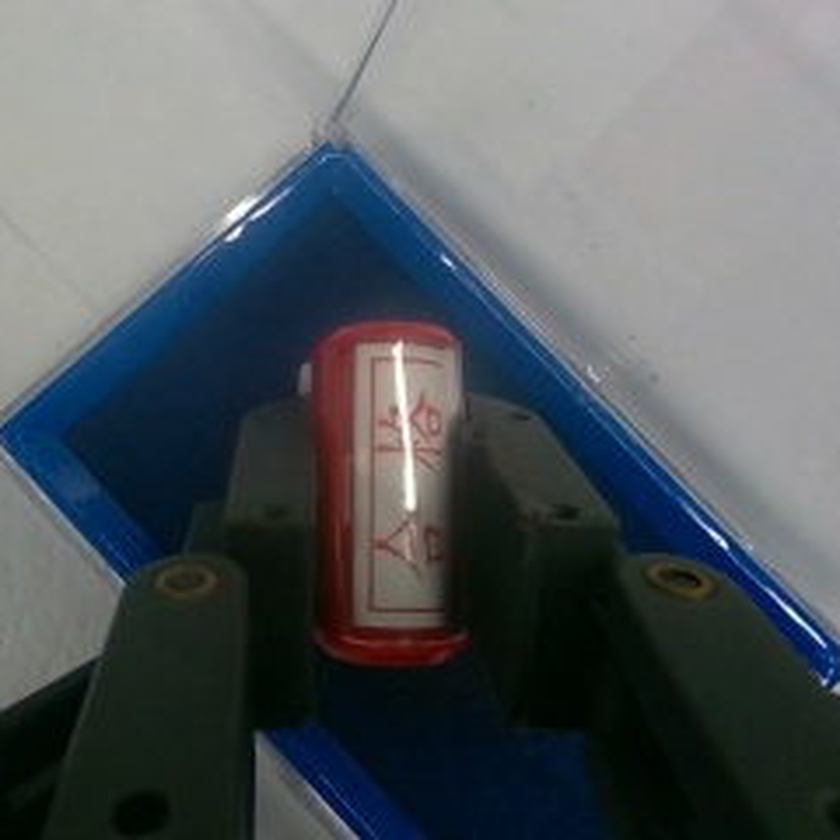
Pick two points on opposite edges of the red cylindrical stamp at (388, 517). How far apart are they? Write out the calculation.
True span ≈ 4.3 cm
Opposite edges: (386, 323), (390, 662)
Span in the image = √((390 - 386)² + (662 - 323)²) = 339 px
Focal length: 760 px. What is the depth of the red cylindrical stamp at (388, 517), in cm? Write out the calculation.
Depth = focal length × true span / span in the image = 760 × 4.3 / 339 = 9.6 cm
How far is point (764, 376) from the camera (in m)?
0.157
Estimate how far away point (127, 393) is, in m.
0.134
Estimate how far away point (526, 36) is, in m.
0.164
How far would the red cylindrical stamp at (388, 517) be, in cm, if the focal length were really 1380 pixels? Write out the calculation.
Depth = focal length × true span / span in the image = 1380 × 4.3 / 339 = 17.5 cm
